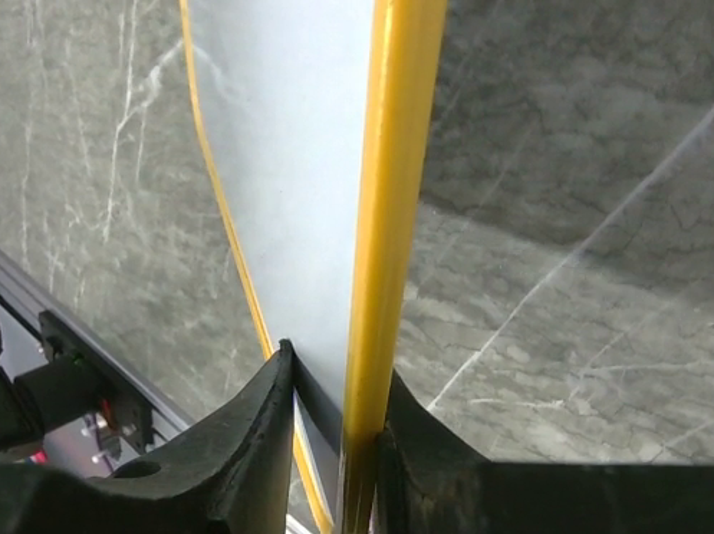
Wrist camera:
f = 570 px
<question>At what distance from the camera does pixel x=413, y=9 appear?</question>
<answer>Approx. 2.7 inches.</answer>
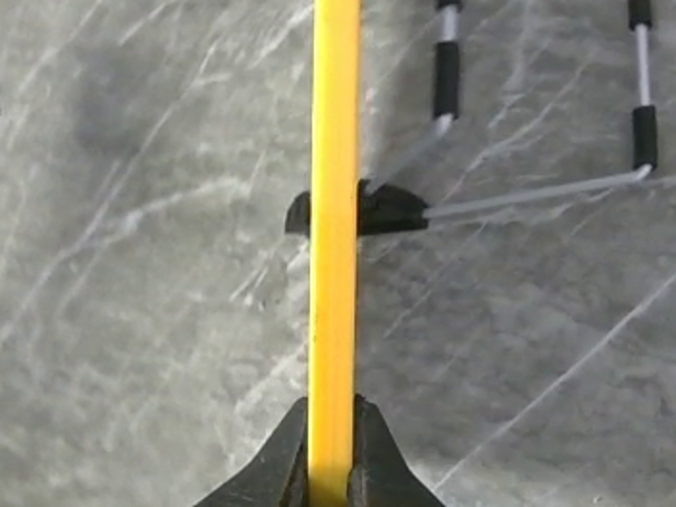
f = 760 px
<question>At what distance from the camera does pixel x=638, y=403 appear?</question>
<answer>Approx. 12.1 inches.</answer>
